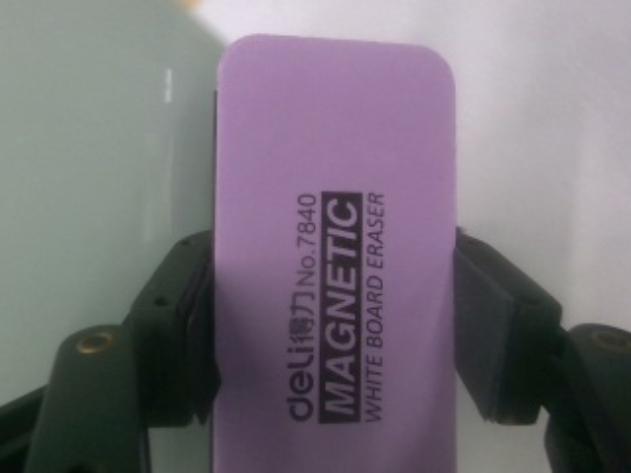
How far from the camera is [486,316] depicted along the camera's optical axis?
74mm

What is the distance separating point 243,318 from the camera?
75mm

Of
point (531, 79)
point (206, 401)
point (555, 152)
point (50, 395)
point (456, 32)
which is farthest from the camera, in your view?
point (456, 32)

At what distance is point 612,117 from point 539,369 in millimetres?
175

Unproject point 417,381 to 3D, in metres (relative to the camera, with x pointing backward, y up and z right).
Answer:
(-0.079, -0.026, 0.018)

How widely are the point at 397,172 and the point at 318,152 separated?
0.015 m

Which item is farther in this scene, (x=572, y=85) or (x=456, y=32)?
(x=456, y=32)

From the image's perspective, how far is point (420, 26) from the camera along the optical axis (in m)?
0.270

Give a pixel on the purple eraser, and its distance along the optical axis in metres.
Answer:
(332,259), 0.078 metres

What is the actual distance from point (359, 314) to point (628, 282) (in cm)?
13.9

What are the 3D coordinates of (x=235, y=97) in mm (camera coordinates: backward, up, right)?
(-78, 26, -15)

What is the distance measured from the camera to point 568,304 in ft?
0.557

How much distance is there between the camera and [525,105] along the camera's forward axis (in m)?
0.217

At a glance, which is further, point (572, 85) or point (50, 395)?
point (572, 85)

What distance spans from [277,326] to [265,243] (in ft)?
0.049

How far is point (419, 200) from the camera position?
82 mm

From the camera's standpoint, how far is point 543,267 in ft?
0.588

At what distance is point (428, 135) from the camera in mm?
83
